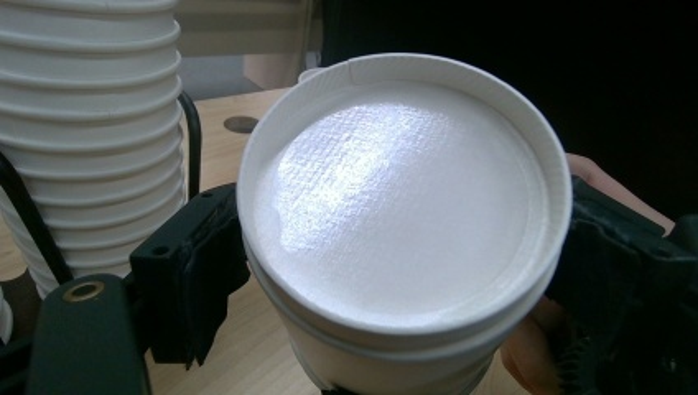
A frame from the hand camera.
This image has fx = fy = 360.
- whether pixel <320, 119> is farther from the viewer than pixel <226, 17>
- no
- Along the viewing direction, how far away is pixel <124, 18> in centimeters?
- 13.4cm
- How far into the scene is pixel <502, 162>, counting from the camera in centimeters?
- 8.0cm
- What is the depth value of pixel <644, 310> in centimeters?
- 6.5cm
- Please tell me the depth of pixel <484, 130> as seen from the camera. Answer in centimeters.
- 8.4cm
